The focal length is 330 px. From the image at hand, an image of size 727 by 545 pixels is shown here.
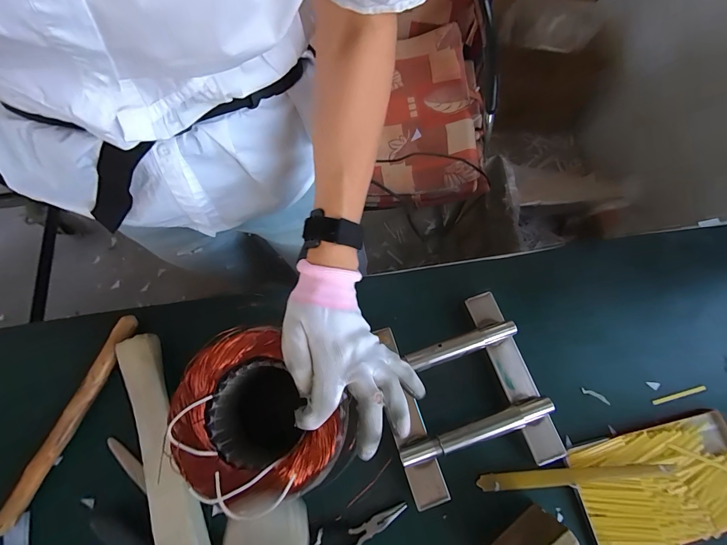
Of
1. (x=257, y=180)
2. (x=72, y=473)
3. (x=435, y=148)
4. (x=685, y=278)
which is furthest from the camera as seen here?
(x=435, y=148)

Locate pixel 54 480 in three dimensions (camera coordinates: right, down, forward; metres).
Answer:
(-0.351, 0.236, 0.378)

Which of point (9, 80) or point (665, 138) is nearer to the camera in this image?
point (9, 80)

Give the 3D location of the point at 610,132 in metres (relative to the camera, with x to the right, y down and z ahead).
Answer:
(0.851, -0.483, 1.145)

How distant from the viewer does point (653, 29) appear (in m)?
0.996

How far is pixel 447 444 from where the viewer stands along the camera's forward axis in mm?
355

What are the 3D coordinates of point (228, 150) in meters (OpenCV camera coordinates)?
(-0.125, -0.113, 0.307)

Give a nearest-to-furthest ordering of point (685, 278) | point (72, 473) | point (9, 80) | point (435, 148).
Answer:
point (9, 80), point (72, 473), point (685, 278), point (435, 148)

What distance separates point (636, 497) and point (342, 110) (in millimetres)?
513

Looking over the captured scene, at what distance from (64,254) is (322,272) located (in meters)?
1.325

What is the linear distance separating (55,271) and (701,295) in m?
1.650

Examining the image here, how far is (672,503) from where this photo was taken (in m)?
0.367

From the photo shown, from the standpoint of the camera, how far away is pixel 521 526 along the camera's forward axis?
0.347m

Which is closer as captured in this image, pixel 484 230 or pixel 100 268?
pixel 484 230

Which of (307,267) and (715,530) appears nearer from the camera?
(307,267)

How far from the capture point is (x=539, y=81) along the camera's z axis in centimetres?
124.4

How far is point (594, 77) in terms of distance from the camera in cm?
118.7

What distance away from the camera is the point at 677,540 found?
35.7 cm

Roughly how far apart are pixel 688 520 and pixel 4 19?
0.679 meters

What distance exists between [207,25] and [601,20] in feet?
4.825

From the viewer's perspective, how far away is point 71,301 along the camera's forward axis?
112.3cm

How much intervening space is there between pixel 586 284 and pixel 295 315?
1.389 feet

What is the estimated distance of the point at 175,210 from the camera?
0.342 meters
